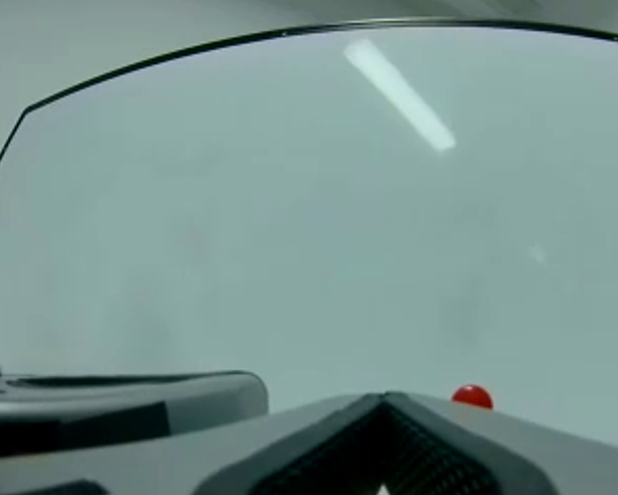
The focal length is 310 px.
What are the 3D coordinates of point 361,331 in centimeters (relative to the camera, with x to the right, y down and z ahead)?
(3.6, 6.2, 22.3)

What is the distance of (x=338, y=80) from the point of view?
0.321 m

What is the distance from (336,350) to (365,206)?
0.117 m

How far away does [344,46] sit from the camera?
13.50 inches

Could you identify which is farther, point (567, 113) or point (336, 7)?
point (336, 7)

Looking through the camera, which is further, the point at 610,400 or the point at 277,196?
the point at 277,196

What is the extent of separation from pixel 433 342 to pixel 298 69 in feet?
1.076

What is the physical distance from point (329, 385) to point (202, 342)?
0.110 meters

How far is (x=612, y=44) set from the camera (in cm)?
24.2

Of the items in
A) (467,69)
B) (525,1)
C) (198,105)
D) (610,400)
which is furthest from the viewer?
(525,1)

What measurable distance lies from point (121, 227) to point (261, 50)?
0.901ft

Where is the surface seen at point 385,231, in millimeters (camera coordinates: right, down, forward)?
(61, -12, 244)

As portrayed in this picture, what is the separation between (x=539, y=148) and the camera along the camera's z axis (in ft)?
0.746

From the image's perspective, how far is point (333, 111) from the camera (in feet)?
0.999

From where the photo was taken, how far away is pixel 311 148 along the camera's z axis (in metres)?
0.294

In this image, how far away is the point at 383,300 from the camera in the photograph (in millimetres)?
226

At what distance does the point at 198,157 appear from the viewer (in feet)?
1.090

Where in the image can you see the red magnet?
(471, 398)
